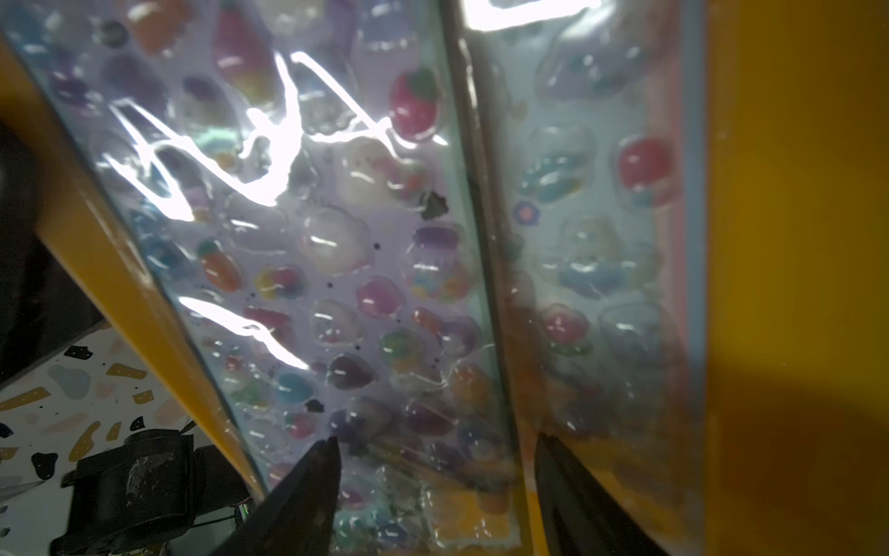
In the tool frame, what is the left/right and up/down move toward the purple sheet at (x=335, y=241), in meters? 0.025 m to the left; 0.062 m up
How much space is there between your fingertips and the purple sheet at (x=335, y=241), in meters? 0.067 m
